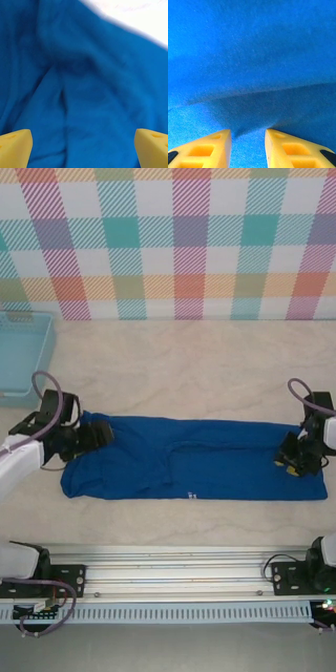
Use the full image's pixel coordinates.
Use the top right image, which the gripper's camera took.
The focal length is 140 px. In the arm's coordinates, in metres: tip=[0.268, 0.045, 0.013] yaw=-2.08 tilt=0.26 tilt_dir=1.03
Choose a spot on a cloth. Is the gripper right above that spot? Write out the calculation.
Cloth: at (240, 52)
Where the gripper would land: (248, 132)
Gap right in the image ≈ -0.005 m
Gap up in the image ≈ 0.056 m
Image right, in the arm's axes = (cos(yaw), sin(yaw)) = (cos(-2.08), sin(-2.08)) = (-0.487, -0.873)
Image up, in the arm's axes = (-sin(yaw), cos(yaw)) = (0.873, -0.487)
Move = gap right × image right + gap up × image up = -0.005 × (-0.487, -0.873) + 0.056 × (0.873, -0.487) = (0.051, -0.023) m
New position = tip + move = (0.268, 0.045) + (0.051, -0.023) = (0.319, 0.022) m
Length of the move = √(0.051² + (-0.023)²) = 0.056 m
Lined up (within 0.02 m)? 0.056 ≥ 0.02, so no
